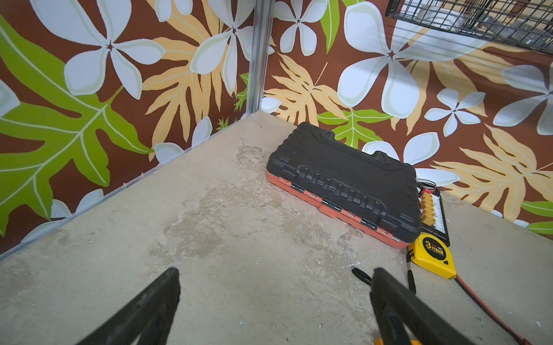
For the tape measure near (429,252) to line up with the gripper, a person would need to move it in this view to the left.
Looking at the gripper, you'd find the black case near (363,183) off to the right in this shot.
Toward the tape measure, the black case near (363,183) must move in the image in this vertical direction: down.
